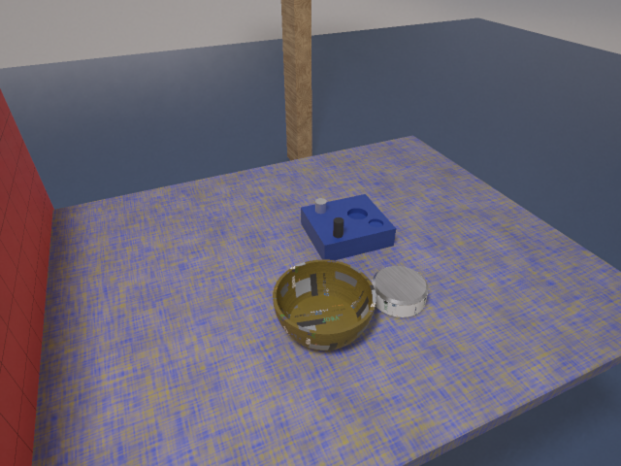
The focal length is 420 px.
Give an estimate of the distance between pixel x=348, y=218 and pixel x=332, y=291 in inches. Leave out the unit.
6
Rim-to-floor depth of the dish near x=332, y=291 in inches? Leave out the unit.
2
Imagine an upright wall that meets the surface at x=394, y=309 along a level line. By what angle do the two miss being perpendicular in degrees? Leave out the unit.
90
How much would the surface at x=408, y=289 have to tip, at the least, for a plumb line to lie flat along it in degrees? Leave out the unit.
90
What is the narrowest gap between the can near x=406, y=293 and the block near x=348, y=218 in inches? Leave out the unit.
3
